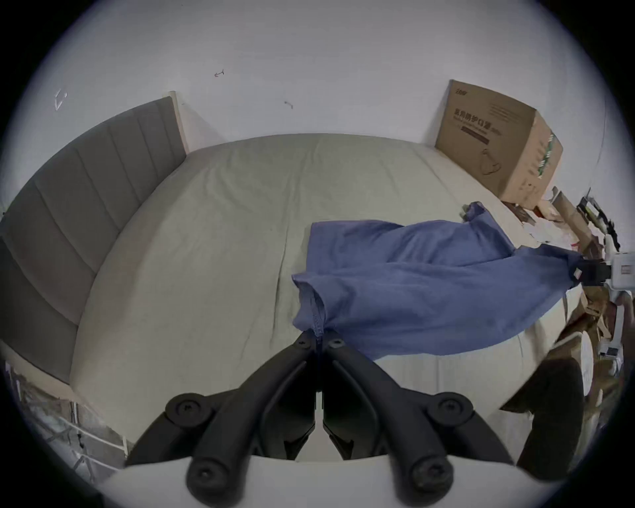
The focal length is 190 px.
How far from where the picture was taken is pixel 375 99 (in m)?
0.746

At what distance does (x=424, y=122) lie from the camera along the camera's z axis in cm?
84.0

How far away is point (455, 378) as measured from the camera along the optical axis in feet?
0.596

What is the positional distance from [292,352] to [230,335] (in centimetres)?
19.7

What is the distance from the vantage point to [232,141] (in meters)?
0.828

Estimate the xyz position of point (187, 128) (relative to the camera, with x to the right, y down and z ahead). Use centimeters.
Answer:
(-70.4, -68.1, 70.2)

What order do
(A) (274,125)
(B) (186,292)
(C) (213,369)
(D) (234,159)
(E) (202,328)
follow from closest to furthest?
(C) (213,369) → (E) (202,328) → (B) (186,292) → (D) (234,159) → (A) (274,125)

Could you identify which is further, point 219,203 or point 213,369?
point 219,203

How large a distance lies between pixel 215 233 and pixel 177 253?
0.311 feet

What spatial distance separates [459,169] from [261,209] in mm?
983

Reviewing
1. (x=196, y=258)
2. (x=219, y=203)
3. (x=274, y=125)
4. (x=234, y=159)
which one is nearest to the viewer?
(x=196, y=258)

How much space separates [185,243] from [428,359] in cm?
49.1

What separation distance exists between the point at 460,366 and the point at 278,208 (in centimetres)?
45.9

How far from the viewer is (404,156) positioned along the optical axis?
70.8cm

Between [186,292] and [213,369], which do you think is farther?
[186,292]

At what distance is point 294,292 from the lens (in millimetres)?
280

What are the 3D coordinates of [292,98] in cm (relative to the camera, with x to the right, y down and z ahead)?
(-12.5, -77.5, 71.6)

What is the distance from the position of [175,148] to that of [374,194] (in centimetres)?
93.0

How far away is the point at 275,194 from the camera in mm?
451

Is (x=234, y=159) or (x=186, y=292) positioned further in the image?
(x=234, y=159)

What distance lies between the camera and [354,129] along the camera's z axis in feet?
2.888

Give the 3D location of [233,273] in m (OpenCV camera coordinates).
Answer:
(-0.143, 0.031, 0.299)

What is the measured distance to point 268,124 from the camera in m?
0.806
